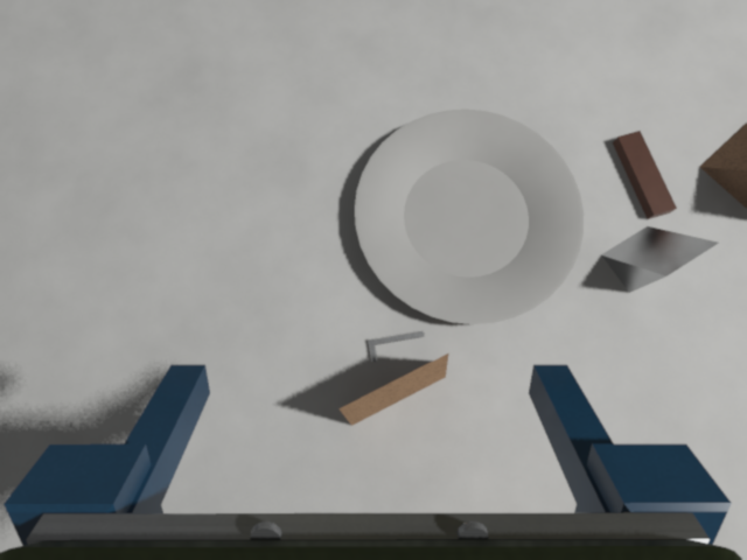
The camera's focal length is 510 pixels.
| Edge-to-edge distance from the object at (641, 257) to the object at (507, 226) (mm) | 25 millimeters |
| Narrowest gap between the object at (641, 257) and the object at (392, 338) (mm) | 139 millimeters |
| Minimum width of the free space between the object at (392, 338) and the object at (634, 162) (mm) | 183 millimeters |
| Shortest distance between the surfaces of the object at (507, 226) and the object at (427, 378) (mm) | 25 millimeters |
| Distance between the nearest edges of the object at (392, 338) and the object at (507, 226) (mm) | 15 millimeters |
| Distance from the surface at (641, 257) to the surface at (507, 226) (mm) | 89 millimeters |
